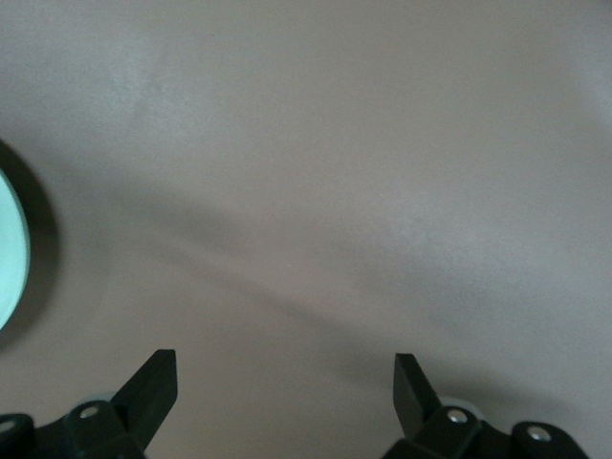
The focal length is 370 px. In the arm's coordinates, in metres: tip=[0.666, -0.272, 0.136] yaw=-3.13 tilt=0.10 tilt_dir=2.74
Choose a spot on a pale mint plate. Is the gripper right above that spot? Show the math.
Pale mint plate: at (13, 229)
Where the gripper would land: (281, 289)
Error right in the picture: about -0.188 m
Error up in the picture: about 0.057 m
Picture right, in the arm's axes = (cos(yaw), sin(yaw)) = (cos(-3.13), sin(-3.13)) = (-1.000, -0.012)
Picture up, in the arm's axes = (-sin(yaw), cos(yaw)) = (0.012, -1.000)
Move = error right * picture right + error up * picture up = -0.188 * (-1.000, -0.012) + 0.057 * (0.012, -1.000) = (0.189, -0.055) m
Target = tip + move = (0.666, -0.272) + (0.189, -0.055) = (0.855, -0.327) m
Distance to move = sqrt(0.189^2 + (-0.055)^2) = 0.197 m
Lined up (within 0.02 m)? 0.197 >= 0.02, so no
